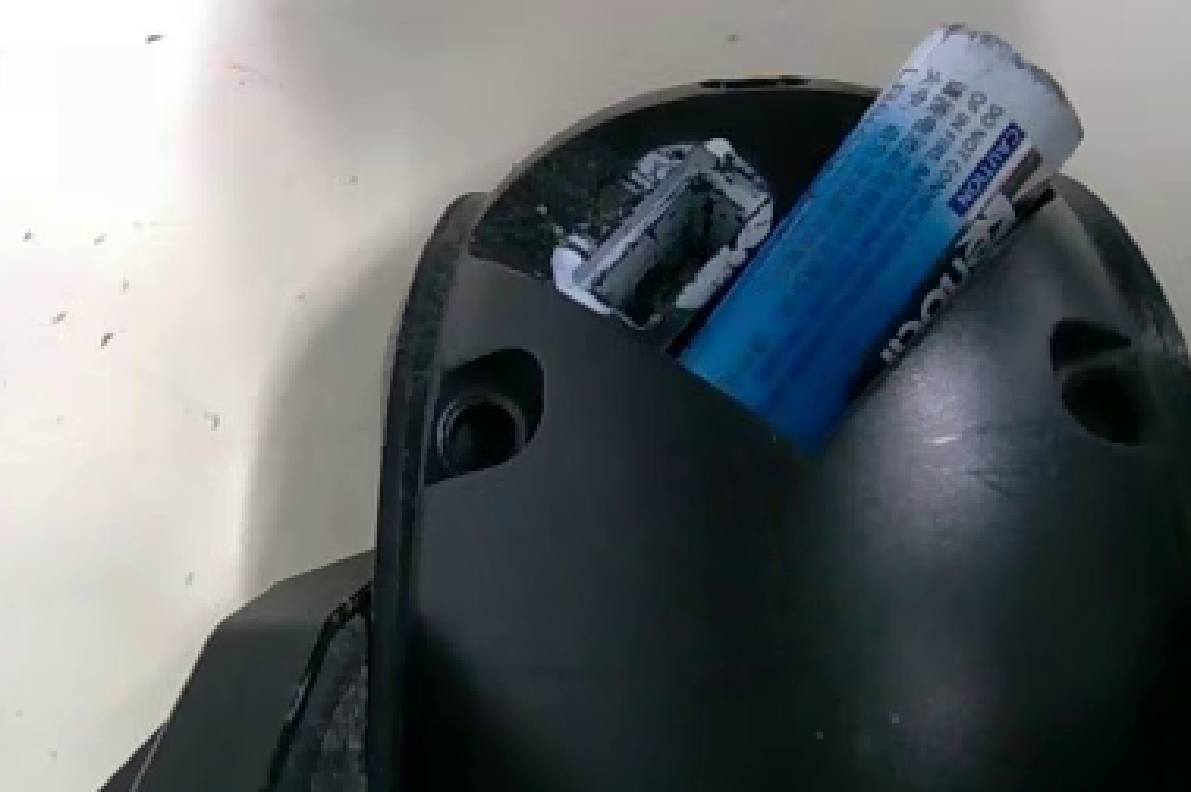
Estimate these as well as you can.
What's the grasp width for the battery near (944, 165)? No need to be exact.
It's about 12 mm across.
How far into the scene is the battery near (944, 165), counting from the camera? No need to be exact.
Close to 88 mm.
